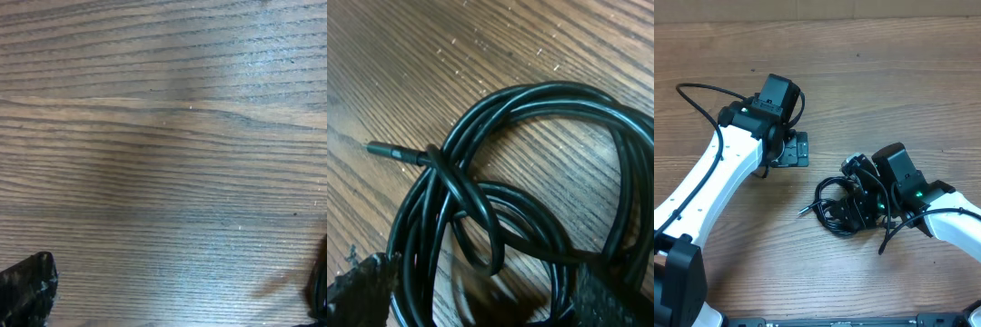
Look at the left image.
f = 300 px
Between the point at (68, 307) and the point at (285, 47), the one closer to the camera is the point at (285, 47).
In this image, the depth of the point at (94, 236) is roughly 21.5 centimetres.
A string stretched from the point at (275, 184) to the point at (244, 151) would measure 3.1 centimetres.
